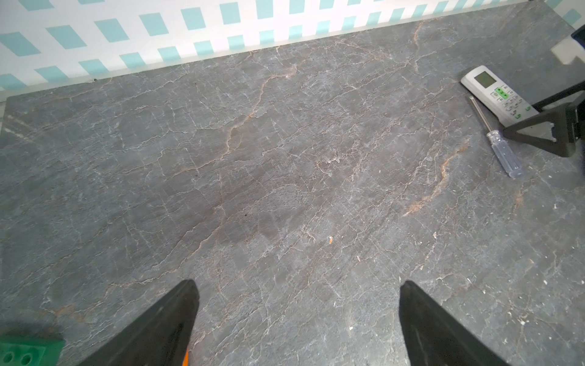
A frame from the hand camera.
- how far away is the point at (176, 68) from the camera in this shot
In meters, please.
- approx. 0.341 m
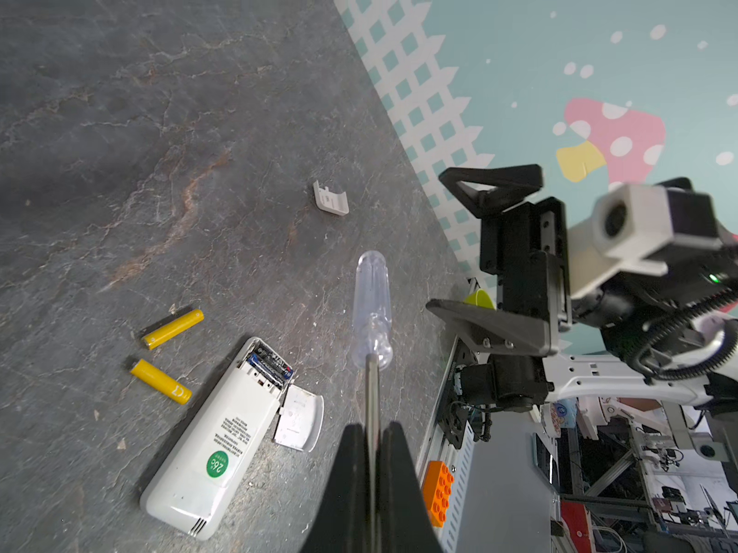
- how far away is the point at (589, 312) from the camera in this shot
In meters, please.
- approx. 0.267 m
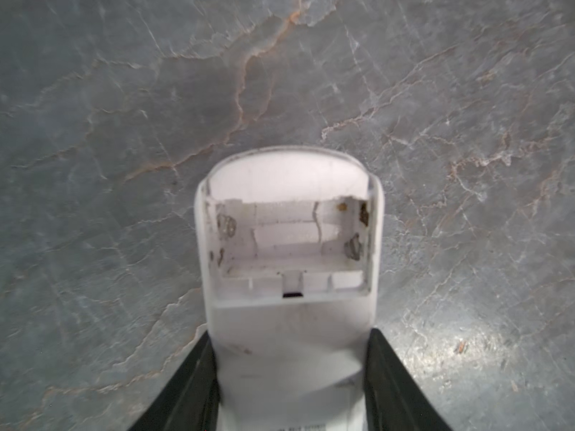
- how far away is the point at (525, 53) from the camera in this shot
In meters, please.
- approx. 0.138 m
